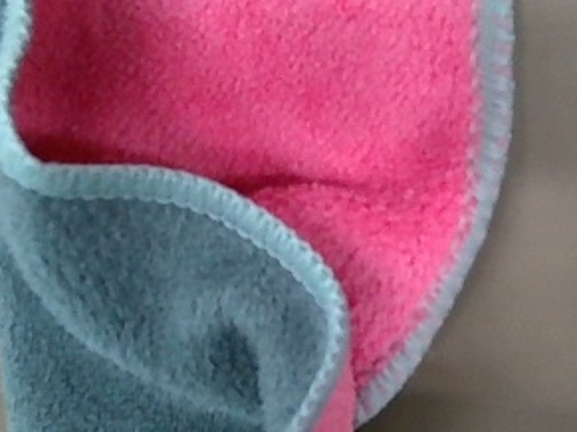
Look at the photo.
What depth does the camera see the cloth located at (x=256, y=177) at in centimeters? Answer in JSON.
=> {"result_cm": 14}
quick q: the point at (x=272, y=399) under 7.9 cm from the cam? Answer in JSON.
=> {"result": false}
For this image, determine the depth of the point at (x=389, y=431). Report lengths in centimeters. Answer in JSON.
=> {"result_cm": 16}
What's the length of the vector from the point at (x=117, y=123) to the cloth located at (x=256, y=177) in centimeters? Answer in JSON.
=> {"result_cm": 3}
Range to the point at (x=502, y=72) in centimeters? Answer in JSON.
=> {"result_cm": 13}
